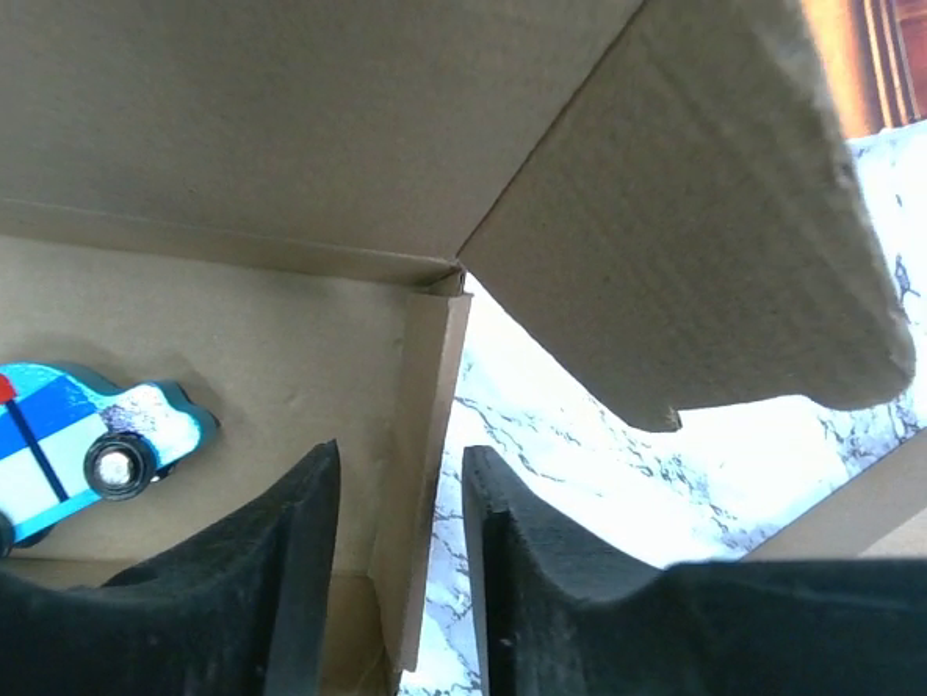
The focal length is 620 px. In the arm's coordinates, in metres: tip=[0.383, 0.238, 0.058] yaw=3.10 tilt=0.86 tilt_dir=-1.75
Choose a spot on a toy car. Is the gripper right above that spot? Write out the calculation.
Toy car: pixel (47, 439)
Where the gripper would land: (389, 441)
Error right in the image: about -0.085 m
Error up in the image: about 0.004 m
Image right, in the arm's axes = (cos(yaw), sin(yaw)) = (cos(3.10), sin(3.10)) = (-0.999, 0.042)
Image up, in the arm's axes = (-sin(yaw), cos(yaw)) = (-0.042, -0.999)
Move = error right * image right + error up * image up = -0.085 * (-0.999, 0.042) + 0.004 * (-0.042, -0.999) = (0.085, -0.008) m
Target = tip + move = (0.383, 0.238) + (0.085, -0.008) = (0.468, 0.230) m
Length of the move = sqrt(0.085^2 + (-0.008)^2) = 0.085 m
Lined up (within 0.02 m)? 0.085 >= 0.02, so no
